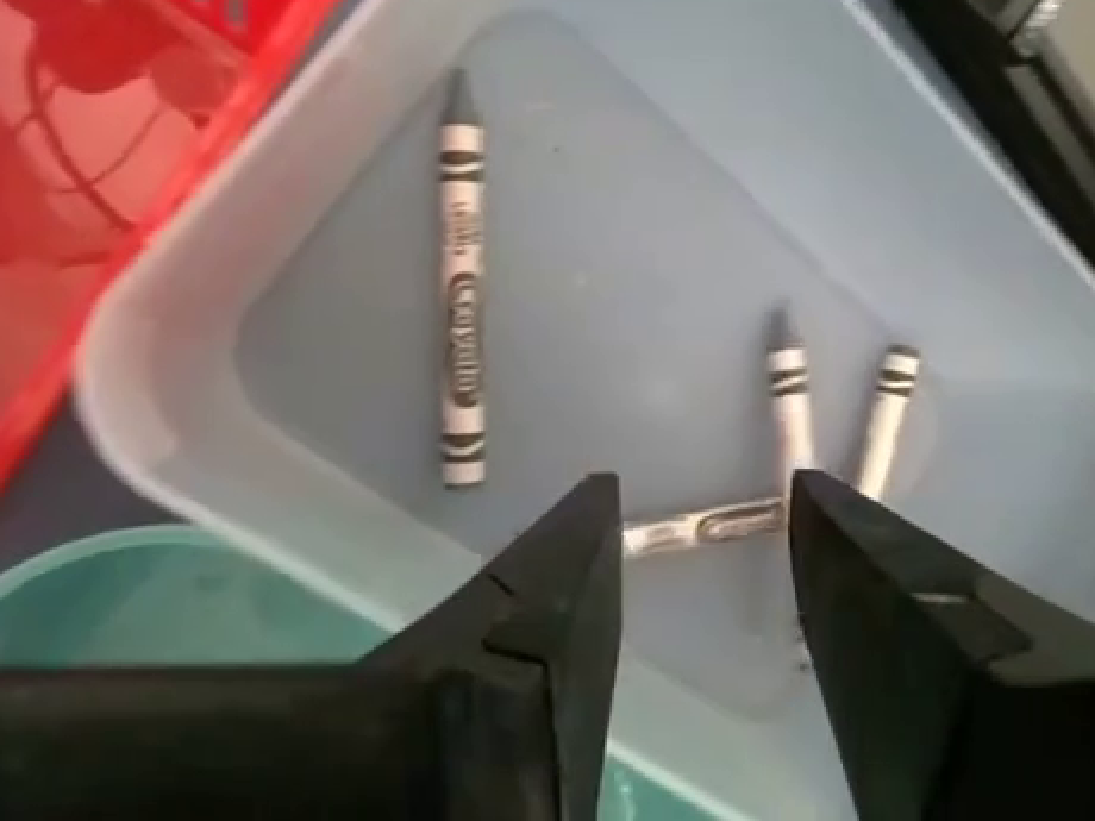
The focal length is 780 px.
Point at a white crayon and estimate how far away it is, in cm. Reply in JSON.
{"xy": [460, 134], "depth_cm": 16.2}
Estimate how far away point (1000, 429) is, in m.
0.209
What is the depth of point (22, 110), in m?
0.141
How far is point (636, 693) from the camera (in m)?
0.178
